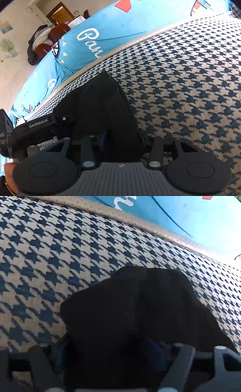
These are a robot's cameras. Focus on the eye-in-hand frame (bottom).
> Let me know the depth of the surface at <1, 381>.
5.8 cm, roughly.
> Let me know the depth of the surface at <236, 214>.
42.4 cm, roughly.
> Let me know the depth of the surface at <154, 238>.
34.4 cm, roughly.
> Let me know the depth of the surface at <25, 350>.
13.6 cm, roughly.
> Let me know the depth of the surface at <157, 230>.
36.4 cm, roughly.
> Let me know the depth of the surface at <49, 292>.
17.7 cm, roughly.
